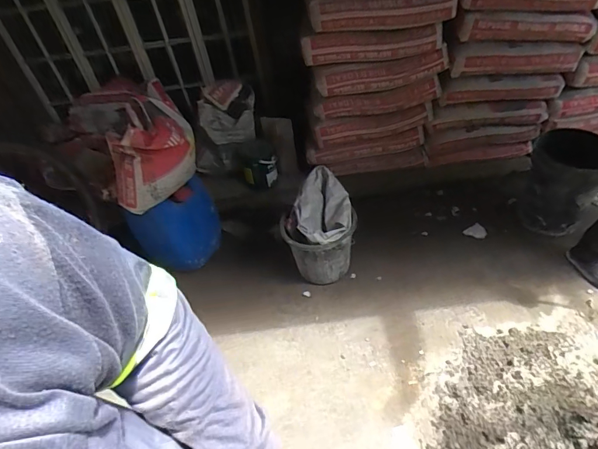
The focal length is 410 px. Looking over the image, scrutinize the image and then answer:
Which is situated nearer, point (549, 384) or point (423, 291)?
point (549, 384)

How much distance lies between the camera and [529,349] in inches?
52.86

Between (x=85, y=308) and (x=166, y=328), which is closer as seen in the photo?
(x=85, y=308)

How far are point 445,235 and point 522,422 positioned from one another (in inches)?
35.04

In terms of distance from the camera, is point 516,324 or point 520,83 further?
point 520,83

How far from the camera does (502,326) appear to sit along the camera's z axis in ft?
4.900

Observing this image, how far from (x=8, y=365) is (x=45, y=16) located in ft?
6.915

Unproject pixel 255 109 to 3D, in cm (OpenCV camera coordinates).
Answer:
(-20.0, -53.5, 190.5)

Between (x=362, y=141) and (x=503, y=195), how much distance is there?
0.738m

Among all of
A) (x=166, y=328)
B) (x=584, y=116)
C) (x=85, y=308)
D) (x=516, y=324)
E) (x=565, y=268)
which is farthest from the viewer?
(x=584, y=116)

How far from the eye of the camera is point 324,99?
1.730 m

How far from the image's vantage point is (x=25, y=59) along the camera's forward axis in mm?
1938

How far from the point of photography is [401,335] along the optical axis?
5.014 ft

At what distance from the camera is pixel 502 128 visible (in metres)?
1.914

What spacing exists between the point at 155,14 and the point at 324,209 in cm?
111.6

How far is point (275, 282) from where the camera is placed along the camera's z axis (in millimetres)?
1779

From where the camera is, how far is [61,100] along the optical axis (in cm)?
210.4

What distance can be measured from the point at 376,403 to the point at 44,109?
1982mm

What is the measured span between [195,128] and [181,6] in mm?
519

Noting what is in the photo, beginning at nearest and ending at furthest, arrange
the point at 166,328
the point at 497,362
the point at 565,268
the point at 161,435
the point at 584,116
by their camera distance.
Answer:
1. the point at 166,328
2. the point at 161,435
3. the point at 497,362
4. the point at 565,268
5. the point at 584,116

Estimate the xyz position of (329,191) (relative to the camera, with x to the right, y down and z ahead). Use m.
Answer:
(0.122, -0.129, 1.589)

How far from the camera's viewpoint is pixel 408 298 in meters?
1.643

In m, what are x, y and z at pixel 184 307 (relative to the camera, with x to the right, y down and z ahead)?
(-0.116, 0.084, 0.419)
